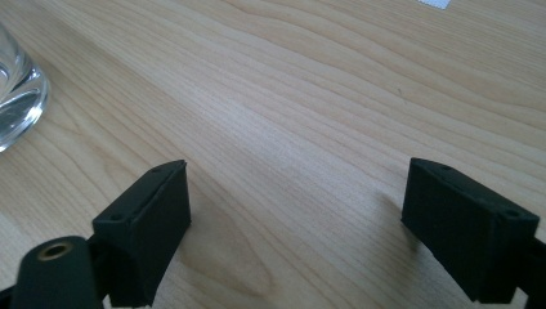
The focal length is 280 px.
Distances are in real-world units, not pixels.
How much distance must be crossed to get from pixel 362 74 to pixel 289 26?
49mm

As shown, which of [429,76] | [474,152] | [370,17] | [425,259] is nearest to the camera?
[425,259]

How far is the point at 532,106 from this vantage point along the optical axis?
128 mm

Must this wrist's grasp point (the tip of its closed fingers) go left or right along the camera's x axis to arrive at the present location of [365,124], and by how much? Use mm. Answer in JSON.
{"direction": "right", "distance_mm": 32}

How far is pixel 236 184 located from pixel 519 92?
0.14 meters

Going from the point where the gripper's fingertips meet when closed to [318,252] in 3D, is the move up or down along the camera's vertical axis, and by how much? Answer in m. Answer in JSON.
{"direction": "down", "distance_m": 0.025}

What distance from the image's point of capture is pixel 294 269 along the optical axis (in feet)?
0.30

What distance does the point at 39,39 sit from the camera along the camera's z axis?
0.15 meters

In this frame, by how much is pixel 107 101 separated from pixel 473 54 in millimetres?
182

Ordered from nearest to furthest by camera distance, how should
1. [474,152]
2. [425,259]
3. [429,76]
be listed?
[425,259] < [474,152] < [429,76]

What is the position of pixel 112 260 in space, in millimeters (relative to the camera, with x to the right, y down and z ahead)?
(-34, 23, 59)

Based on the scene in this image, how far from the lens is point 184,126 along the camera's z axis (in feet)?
0.39

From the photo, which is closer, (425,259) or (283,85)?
(425,259)

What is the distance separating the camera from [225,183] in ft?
0.35

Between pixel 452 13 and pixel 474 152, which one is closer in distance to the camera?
pixel 474 152

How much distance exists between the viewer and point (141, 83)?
0.13m

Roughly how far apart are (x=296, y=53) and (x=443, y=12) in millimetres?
93

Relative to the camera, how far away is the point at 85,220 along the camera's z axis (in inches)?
3.94

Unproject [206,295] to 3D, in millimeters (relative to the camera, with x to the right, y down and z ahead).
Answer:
(-21, 45, 89)

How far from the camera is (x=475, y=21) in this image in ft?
0.51

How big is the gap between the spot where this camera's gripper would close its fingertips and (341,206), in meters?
0.02

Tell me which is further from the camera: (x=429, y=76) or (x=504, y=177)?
(x=429, y=76)

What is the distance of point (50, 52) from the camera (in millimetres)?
141

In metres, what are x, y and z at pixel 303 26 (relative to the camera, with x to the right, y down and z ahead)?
(0.017, -0.071, 0.153)

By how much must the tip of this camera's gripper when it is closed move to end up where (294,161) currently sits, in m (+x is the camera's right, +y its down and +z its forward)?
(0.000, -0.006, 0.000)

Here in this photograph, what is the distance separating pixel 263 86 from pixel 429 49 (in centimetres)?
9.1

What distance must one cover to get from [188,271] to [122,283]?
3.3 centimetres
